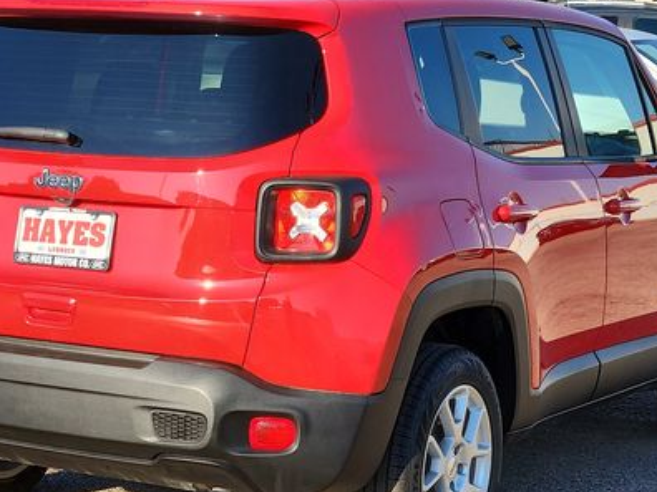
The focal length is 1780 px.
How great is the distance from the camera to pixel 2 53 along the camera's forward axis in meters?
5.06

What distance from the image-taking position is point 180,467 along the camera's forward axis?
468 centimetres

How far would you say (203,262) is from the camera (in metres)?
4.65

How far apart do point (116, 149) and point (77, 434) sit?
772mm

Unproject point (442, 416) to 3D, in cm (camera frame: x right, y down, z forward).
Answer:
(33, 49, 511)

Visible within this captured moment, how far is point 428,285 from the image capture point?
4.84 m

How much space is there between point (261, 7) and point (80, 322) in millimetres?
974

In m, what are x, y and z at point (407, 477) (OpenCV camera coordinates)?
(0.22, 0.64, 4.90)

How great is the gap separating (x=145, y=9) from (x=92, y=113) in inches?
12.6

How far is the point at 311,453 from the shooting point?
4.63 m

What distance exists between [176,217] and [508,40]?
1.57 metres

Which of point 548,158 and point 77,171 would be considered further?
point 548,158

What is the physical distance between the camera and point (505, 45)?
571 cm

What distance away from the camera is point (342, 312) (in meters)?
4.62

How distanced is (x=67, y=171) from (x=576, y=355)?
1949 mm

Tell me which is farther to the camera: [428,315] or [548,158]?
[548,158]

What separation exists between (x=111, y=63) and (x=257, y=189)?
23.4 inches

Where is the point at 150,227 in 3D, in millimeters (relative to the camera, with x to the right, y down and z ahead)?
(-473, -48, 4707)

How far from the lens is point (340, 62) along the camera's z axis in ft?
15.8

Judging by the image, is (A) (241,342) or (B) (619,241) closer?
(A) (241,342)

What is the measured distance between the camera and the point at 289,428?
4.63 meters
